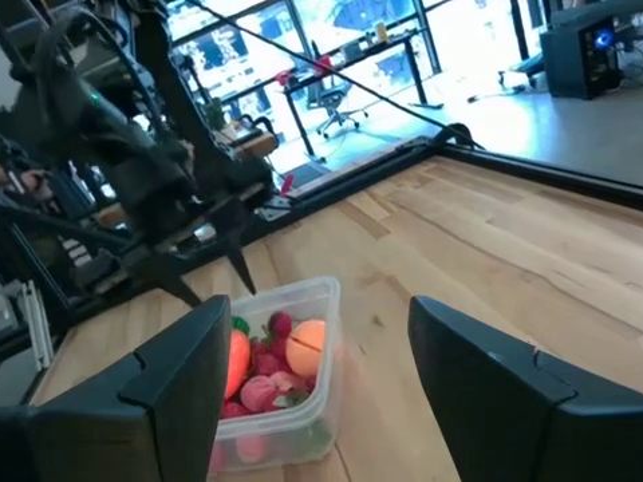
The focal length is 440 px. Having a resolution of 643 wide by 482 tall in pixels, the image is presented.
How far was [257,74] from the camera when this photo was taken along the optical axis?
395.5 cm

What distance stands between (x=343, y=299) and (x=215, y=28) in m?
3.867

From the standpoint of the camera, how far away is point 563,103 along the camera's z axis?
3.670m

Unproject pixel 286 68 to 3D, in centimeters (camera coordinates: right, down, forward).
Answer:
(-33.5, -159.9, 402.0)

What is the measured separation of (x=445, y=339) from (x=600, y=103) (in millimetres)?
4018

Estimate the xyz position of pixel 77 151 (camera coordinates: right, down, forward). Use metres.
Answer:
(-0.178, -0.065, 0.302)

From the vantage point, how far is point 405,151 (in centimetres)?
85.1

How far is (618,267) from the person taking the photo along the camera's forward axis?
403mm

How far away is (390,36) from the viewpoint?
4.118 metres

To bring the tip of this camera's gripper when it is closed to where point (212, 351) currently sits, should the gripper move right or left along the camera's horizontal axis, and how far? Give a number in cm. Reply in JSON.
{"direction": "left", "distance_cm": 2.4}

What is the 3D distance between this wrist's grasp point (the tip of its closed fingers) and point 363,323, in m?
0.362

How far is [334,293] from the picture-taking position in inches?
16.42

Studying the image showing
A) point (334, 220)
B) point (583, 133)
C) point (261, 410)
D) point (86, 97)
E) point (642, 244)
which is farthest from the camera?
point (583, 133)

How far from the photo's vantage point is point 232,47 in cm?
381.5

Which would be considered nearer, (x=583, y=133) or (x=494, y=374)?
(x=494, y=374)

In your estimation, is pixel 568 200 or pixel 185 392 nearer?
pixel 185 392

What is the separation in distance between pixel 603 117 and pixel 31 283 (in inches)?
142.65

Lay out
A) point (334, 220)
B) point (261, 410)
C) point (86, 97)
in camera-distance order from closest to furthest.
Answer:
point (86, 97), point (261, 410), point (334, 220)

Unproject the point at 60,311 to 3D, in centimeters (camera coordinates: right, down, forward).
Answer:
(-45.4, 12.3, 72.3)

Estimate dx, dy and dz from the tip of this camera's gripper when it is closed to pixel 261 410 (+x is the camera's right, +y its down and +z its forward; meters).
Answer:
(-0.052, 0.122, 0.248)

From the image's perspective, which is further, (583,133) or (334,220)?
(583,133)

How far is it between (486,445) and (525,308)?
35.8 centimetres

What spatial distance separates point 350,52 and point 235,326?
408.8 cm

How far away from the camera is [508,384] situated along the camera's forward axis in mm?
69

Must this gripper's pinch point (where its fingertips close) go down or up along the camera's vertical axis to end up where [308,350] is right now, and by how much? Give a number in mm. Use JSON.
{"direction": "down", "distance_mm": 77}

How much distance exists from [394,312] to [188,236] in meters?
0.225

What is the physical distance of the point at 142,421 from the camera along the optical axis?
0.179 ft
